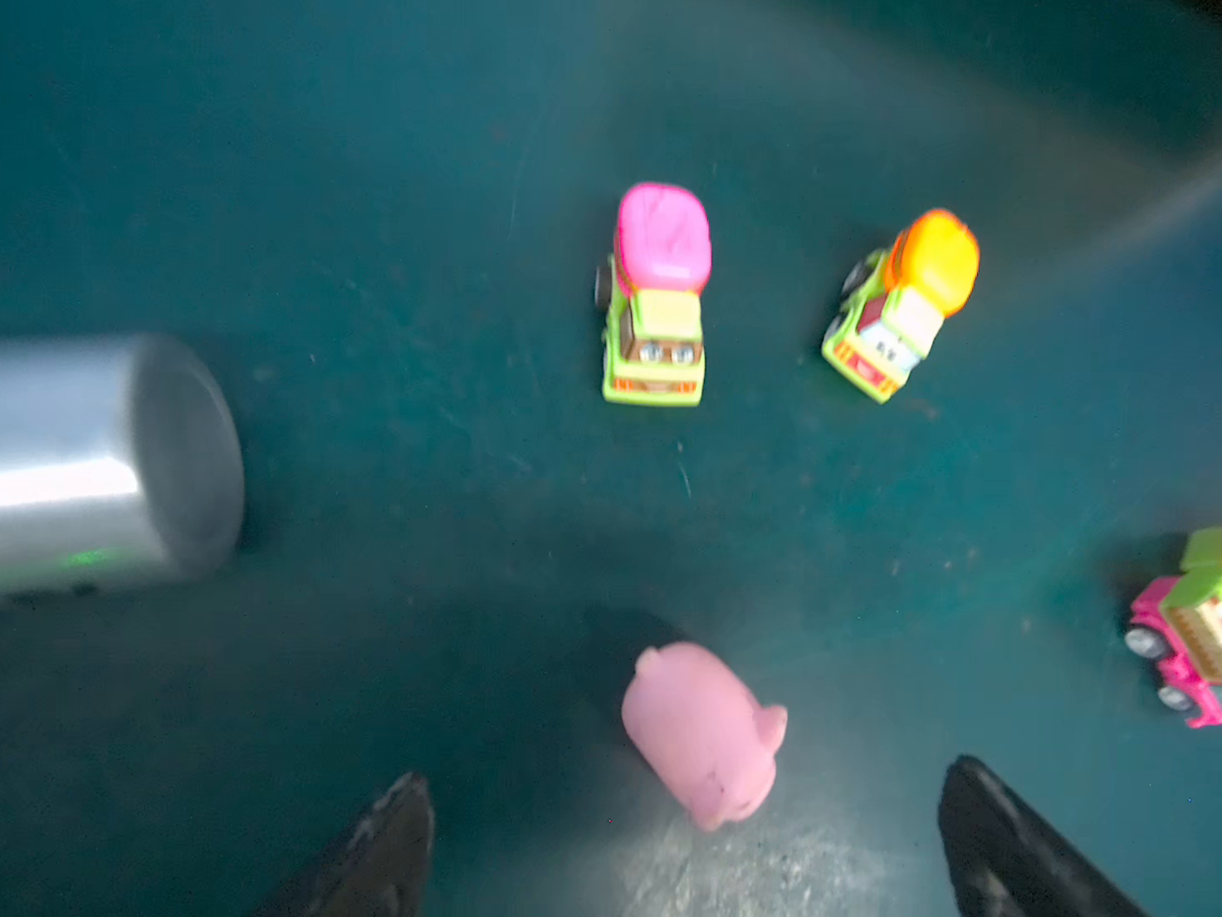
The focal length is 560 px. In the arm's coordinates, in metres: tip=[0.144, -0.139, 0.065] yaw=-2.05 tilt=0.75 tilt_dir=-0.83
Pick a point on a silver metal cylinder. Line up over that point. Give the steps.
Silver metal cylinder: at (70, 465)
Spot straight below the gripper: (608, 728)
Gap right in the picture ≈ -0.101 m
Gap up in the picture ≈ 0.051 m
Picture right, in the arm's axes = (cos(yaw), sin(yaw)) = (cos(-2.05), sin(-2.05)) = (-0.461, -0.887)
Picture up, in the arm's axes = (-sin(yaw), cos(yaw)) = (0.887, -0.461)
Move = gap right × picture right + gap up × picture up = -0.101 × (-0.461, -0.887) + 0.051 × (0.887, -0.461) = (0.092, 0.066) m
Target = tip + move = (0.144, -0.139) + (0.092, 0.066) = (0.236, -0.073) m
Length of the move = √(0.092² + 0.066²) = 0.113 m
Already lined up (within 0.02 m)? 0.113 ≥ 0.02, so no
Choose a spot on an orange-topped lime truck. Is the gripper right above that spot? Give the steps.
Orange-topped lime truck: at (911, 285)
Spot straight below the gripper: (608, 728)
Gap right in the picture ≈ 0.086 m
Gap up in the picture ≈ 0.119 m
Picture right, in the arm's axes = (cos(yaw), sin(yaw)) = (cos(-2.05), sin(-2.05)) = (-0.461, -0.887)
Picture up, in the arm's axes = (-sin(yaw), cos(yaw)) = (0.887, -0.461)
Move = gap right × picture right + gap up × picture up = 0.086 × (-0.461, -0.887) + 0.119 × (0.887, -0.461) = (0.066, -0.131) m
Target = tip + move = (0.144, -0.139) + (0.066, -0.131) = (0.210, -0.270) m
Length of the move = √(0.066² + (-0.131)²) = 0.147 m
Lined up (within 0.02 m)? 0.147 ≥ 0.02, so no
